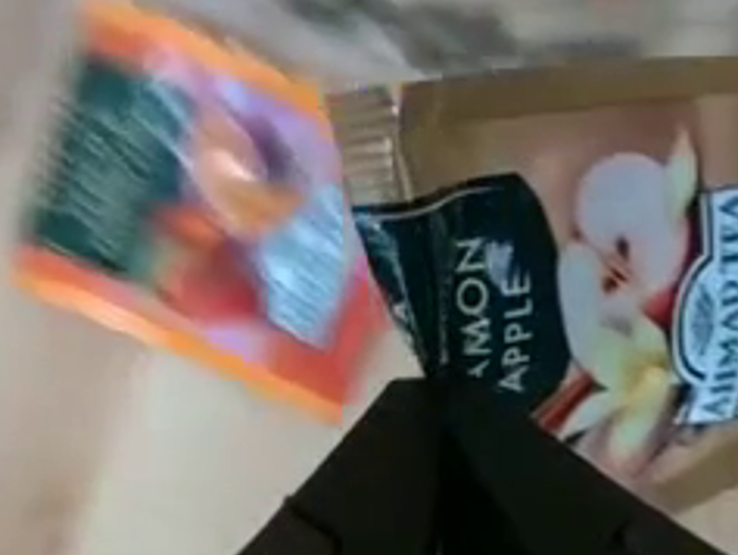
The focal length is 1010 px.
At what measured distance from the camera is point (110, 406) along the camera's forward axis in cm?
21.9

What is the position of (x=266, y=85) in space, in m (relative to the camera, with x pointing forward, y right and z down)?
(0.191, -0.020, -0.036)

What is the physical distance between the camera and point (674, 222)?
116 mm

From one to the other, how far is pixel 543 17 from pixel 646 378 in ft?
0.275

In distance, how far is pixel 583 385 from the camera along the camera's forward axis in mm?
116

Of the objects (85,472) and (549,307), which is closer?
(549,307)

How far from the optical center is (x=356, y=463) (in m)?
0.083

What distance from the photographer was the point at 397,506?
7.5 cm

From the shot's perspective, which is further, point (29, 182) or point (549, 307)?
point (29, 182)

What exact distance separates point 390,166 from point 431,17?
0.093 meters

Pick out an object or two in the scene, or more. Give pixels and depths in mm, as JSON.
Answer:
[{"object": "orange sachet", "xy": [194, 204], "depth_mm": 200}, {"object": "dark label", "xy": [418, 307], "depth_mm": 104}, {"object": "pale tea sachet", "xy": [596, 260], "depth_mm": 112}]

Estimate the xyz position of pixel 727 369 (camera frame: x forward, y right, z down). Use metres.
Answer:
(0.127, 0.045, 0.011)

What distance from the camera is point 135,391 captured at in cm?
21.8

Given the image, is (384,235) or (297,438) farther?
(297,438)

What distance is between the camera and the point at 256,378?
212 mm

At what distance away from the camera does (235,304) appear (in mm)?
206

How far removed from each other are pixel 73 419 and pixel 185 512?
32 millimetres

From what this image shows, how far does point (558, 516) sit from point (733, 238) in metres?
0.060
